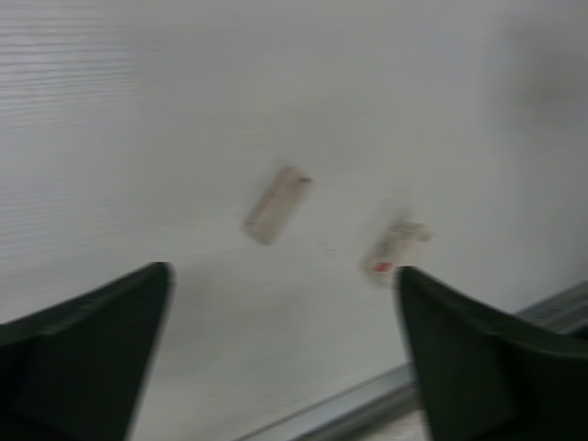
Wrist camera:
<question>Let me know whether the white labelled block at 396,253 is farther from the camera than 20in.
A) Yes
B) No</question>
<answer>B)</answer>
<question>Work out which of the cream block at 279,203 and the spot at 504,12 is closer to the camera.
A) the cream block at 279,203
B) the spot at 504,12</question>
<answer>A)</answer>
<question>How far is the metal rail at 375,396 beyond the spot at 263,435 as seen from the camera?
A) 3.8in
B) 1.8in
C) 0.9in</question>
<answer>B)</answer>
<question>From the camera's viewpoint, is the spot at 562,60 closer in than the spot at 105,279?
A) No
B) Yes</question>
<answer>A)</answer>
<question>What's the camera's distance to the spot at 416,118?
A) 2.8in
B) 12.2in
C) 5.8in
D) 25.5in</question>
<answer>B)</answer>
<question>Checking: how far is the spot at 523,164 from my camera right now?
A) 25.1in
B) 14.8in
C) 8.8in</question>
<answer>B)</answer>
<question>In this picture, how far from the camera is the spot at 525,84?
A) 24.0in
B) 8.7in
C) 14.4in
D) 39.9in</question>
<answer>C)</answer>
